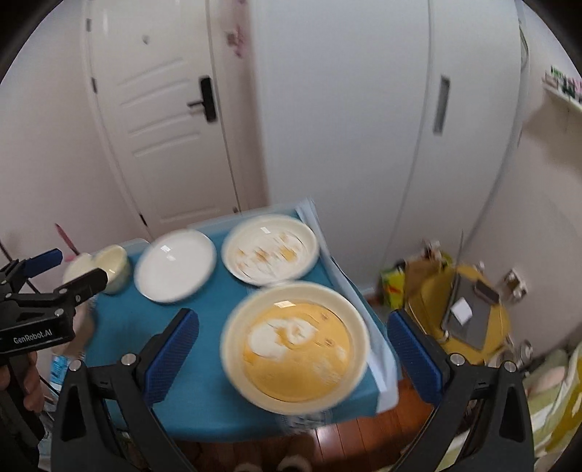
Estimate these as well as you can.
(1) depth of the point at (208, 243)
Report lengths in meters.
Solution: Somewhere near 0.432 meters.
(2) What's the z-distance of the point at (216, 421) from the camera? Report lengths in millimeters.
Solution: The point at (216, 421) sits about 237 millimeters away.
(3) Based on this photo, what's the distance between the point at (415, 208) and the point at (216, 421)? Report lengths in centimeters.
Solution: Best guess: 87.8 centimeters.
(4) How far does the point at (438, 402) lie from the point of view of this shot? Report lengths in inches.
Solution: The camera is 2.1 inches from the point at (438, 402).
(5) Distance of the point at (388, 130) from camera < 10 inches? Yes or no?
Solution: No.
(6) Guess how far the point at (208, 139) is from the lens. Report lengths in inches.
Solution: Estimated at 45.8 inches.
